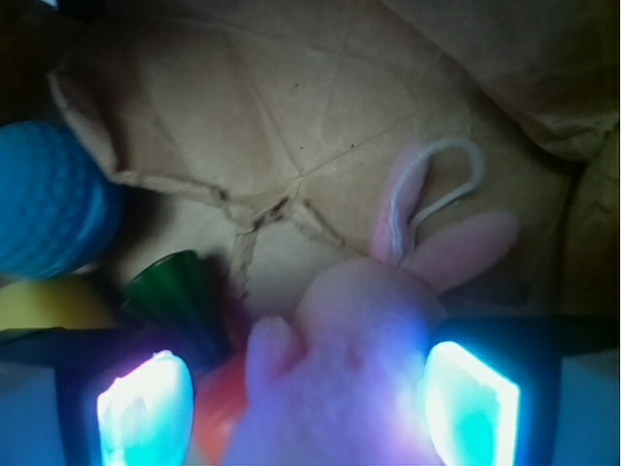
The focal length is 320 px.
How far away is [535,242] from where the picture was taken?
0.280 feet

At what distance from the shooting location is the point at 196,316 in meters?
0.08

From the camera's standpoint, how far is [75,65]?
8.1 centimetres

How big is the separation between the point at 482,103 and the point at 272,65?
0.06 metres

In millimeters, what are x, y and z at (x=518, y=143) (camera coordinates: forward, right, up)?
(86, 63, 26)

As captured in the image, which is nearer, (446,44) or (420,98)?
(446,44)

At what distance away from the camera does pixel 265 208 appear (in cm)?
9.1

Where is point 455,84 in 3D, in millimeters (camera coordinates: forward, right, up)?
(87, 45, 43)

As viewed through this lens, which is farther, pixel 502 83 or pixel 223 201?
pixel 223 201

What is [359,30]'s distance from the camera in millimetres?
87

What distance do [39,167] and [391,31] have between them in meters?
0.10

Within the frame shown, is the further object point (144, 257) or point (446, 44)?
point (144, 257)

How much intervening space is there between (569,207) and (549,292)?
0.080ft

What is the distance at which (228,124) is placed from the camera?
9.3 centimetres

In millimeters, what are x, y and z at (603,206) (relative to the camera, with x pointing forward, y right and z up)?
(71, 76, 8)

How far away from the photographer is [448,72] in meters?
0.09

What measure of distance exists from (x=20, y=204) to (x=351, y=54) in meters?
0.09

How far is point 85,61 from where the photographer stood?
0.09m

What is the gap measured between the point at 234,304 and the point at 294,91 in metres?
0.07

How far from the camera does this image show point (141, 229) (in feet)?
0.32

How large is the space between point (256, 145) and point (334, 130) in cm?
2.3
